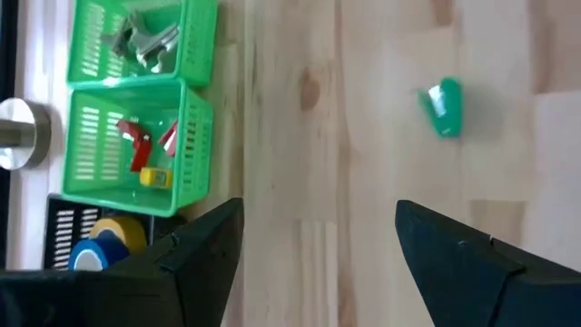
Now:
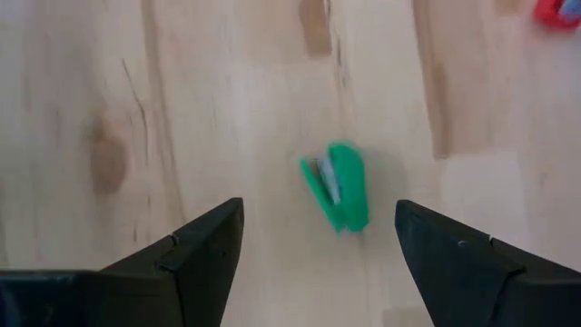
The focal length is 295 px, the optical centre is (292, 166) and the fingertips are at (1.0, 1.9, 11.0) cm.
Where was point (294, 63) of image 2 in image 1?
[425, 31]
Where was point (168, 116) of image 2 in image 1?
[343, 67]
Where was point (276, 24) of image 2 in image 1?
[415, 7]
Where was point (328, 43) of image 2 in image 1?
[451, 16]
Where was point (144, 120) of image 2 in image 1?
[330, 70]
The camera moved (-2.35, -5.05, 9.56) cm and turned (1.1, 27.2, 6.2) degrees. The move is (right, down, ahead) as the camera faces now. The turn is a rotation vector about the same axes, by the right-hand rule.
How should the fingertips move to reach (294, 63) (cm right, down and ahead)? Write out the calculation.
In image 1: (425, 31)
Lens distortion: small, but the shift is too small to rely on once the turn is undone
Depth ≈ 14.3 cm
Right of the camera = (x - centre x) · depth / focal length = (294 - 292) · 14.3 / 295 = 0.1 cm
Down from the camera = (y - centre y) · depth / focal length = (63 - 166) · 14.3 / 295 = -5.0 cm
From the fingertips = (right, down, depth) - fingertips = (0.1, -5.0, 14.3) - (1.0, 1.9, 11.0) = (-0.9, -6.9, 3.3) cm
Would closing now pinch that exact spot? no
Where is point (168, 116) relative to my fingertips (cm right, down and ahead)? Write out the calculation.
In image 1: (343, 67)
Lens distortion: small
Corrected for the turn = (343, 67) rotated by (-1.1, -27.2, -6.2) degrees = (189, 72)
Disparity in y = 72 - 116 = -44 px
Pixels from centre = 72 - 166 = -94 px
Depth = (focal length · move down - pixels from centre · move ahead) / disparity = (295 · (-5.05) - (-94) · 9.56) / (-44) = (-1489.75 - (-898.64)) / (-44) = -591.11 / (-44) = 13.4 cm
Right of the camera = (x - centre x) · depth / focal length = (168 - 292) · 13.4 / 295 = -5.6 cm
Down from the camera = (y - centre y) · depth / focal length = (116 - 166) · 13.4 / 295 = -2.3 cm
From the fingertips = (right, down, depth) - fingertips = (-5.6, -2.3, 13.4) - (1.0, 1.9, 11.0) = (-6.6, -4.2, 2.4) cm
Would closing now pinch that exact spot? no
